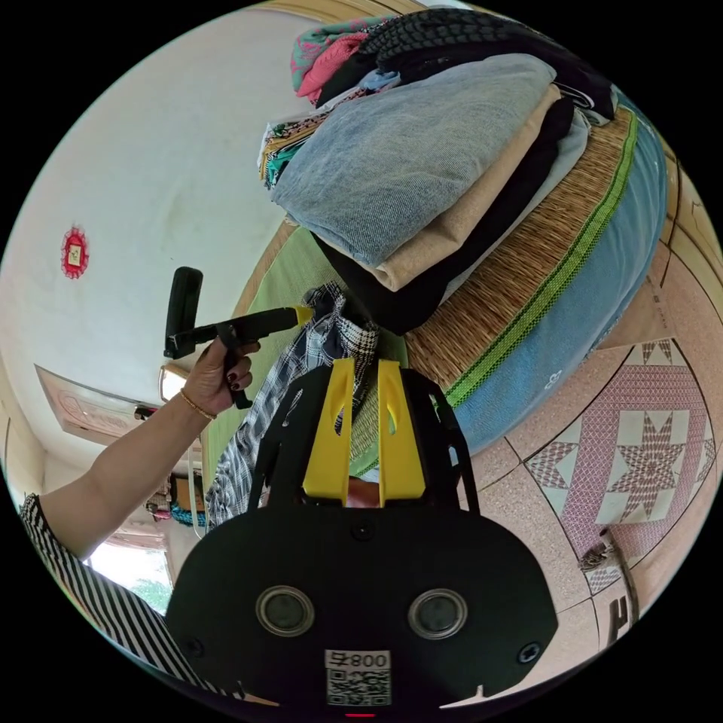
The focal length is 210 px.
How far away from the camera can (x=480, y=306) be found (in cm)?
15.7

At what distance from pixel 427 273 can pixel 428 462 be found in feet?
0.43

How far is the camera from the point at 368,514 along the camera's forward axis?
1.89 inches

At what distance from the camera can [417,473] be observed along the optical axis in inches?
2.52

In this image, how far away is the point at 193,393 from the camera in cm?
22.9

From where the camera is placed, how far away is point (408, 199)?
0.10m

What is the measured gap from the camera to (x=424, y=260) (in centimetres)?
13.1

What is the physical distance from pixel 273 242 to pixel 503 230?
912mm

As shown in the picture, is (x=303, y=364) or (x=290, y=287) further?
(x=290, y=287)

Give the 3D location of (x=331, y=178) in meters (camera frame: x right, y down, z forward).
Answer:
(-0.027, -0.185, 0.155)

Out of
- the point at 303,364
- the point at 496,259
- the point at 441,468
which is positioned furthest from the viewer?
the point at 303,364

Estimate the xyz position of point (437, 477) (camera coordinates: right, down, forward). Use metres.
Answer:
(0.026, 0.036, 0.062)

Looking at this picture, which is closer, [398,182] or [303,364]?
[398,182]

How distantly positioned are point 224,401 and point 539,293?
0.36 meters

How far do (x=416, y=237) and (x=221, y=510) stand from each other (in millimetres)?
866

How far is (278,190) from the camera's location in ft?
0.93

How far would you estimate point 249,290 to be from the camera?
80.8 centimetres

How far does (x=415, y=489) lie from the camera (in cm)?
6.0

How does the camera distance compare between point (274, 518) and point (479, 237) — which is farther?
point (479, 237)

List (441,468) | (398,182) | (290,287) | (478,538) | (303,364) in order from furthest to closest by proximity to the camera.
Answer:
(290,287)
(303,364)
(398,182)
(441,468)
(478,538)

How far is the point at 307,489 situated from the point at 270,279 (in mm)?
692

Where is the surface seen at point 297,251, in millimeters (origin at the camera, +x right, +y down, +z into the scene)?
(-169, -312, 504)

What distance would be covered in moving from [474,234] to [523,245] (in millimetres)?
54
